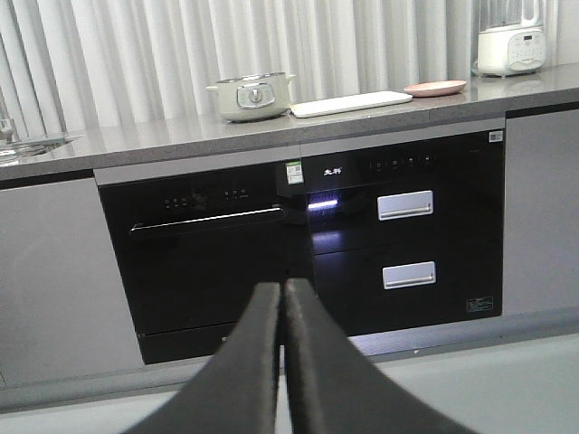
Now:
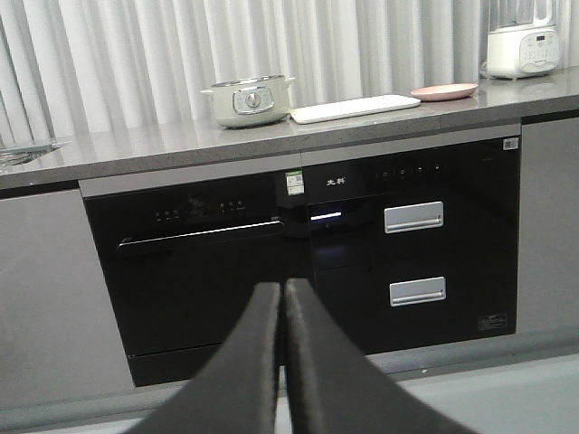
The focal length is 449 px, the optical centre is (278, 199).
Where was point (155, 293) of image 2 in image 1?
[163, 276]
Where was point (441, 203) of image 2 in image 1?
[430, 192]
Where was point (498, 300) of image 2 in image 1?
[486, 284]
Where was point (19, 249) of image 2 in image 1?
[38, 233]
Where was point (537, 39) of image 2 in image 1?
[525, 38]
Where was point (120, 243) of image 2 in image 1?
[132, 228]
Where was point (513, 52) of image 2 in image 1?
[502, 51]
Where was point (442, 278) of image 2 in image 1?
[432, 263]
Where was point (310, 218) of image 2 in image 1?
[308, 206]
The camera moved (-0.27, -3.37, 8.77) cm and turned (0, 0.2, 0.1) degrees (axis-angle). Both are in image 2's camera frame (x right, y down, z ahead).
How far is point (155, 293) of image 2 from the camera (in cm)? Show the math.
Same point in image 1: (163, 276)
Lens distortion: small
Corrected for the turn = (163, 276) rotated by (0, -0.2, -0.1) degrees = (161, 276)
Shift in y = 276 - 293 = -17 px
Pixels from centre = 276 - 199 = 77 px
Depth = (focal length × move down - pixels from centre × move ahead) / shift = (449 × (-3.37) - 77 × 8.77) / (-17) = (-1513.13 - 675.29) / (-17) = -2188.42 / (-17) = 128.7 cm
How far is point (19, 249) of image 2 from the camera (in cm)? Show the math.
Same point in image 1: (38, 233)
Lens distortion: small
Corrected for the turn = (38, 233) rotated by (0, -0.2, -0.1) degrees = (36, 233)
Shift in x = 36 - 19 = 17 px
Pixels from centre = 36 - 278 = -242 px
Depth = (focal length × move right - pixels from centre × move ahead) / shift = (449 × (-0.27) - (-242) × 8.77) / 17 = (-121.23 - (-2122.34)) / 17 = 2001.11 / 17 = 117.7 cm
